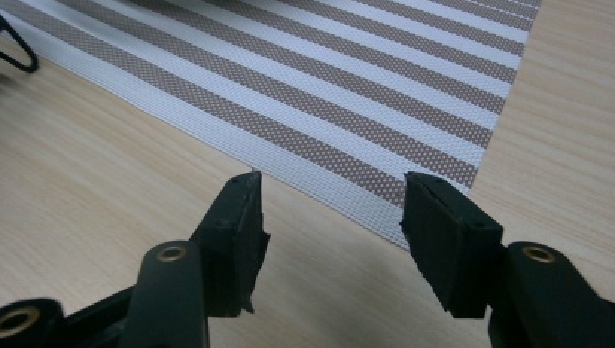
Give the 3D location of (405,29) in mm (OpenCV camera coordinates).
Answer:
(56, -83, 184)

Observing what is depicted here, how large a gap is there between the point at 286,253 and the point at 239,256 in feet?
0.180

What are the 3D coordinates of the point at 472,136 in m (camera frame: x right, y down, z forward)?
(0.075, -0.017, 0.147)

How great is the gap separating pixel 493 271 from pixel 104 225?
0.438 feet

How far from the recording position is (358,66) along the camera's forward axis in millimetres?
169

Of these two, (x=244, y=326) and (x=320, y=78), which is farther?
(x=320, y=78)

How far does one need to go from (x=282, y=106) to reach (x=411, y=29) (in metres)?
0.091

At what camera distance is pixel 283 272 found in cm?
11.8

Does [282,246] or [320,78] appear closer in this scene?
[282,246]

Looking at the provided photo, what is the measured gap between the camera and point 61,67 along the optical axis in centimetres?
17.1

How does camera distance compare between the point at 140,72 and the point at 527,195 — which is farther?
the point at 140,72

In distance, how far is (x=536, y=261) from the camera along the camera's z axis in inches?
2.47

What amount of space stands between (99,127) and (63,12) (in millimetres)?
100

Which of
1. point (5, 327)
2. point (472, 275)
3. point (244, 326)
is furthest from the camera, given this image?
point (244, 326)

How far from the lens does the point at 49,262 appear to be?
12.0 centimetres

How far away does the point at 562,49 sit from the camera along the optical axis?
0.574 ft

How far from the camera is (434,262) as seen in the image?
80mm

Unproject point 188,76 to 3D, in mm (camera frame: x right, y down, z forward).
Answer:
(-62, -50, 166)

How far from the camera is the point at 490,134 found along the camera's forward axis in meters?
0.147

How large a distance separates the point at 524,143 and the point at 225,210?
13.8 centimetres

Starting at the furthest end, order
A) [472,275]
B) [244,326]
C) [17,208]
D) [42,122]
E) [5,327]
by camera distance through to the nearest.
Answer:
[42,122] → [17,208] → [244,326] → [472,275] → [5,327]

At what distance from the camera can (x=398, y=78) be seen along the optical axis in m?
0.165
